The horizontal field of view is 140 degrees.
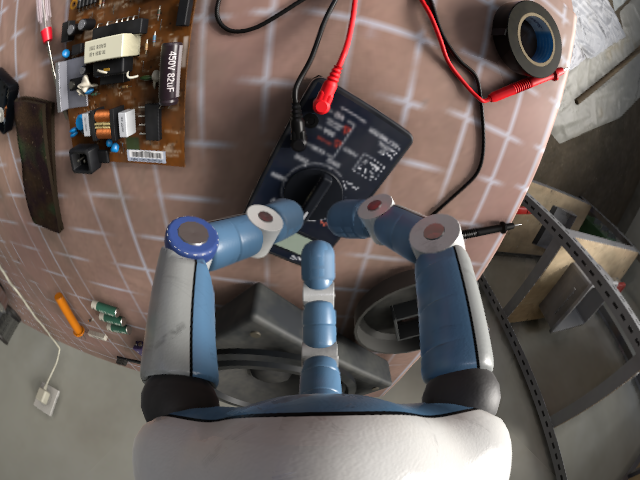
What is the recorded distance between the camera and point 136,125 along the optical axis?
0.475 feet

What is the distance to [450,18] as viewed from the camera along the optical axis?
0.363 feet

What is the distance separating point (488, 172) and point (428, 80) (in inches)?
3.63

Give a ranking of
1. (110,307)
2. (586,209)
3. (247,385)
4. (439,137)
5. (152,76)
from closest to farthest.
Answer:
(152,76), (439,137), (110,307), (247,385), (586,209)

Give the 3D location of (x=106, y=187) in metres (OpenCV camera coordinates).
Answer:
(-0.191, -0.047, 0.177)

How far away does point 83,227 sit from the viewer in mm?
201

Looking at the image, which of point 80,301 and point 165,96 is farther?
point 80,301

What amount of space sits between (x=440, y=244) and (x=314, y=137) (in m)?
0.10

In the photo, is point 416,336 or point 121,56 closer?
point 121,56

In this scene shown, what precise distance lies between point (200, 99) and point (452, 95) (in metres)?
0.17

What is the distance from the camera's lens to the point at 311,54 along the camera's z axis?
0.11m

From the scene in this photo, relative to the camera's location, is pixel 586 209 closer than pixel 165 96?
No

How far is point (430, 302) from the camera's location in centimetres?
6.3

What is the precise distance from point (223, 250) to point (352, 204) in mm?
60

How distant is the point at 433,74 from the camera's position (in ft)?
0.45

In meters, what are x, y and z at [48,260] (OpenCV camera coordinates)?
(-0.390, 0.029, 0.231)

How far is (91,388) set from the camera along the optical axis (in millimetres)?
413

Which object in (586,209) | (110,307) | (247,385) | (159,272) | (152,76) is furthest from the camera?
(586,209)

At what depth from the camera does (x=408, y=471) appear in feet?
0.07

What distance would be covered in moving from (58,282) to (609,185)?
2437mm

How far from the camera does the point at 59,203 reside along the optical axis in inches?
7.09

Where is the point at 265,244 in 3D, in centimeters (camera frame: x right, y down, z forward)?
(-2.2, 0.2, 10.4)

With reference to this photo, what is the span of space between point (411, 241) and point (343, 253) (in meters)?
0.15
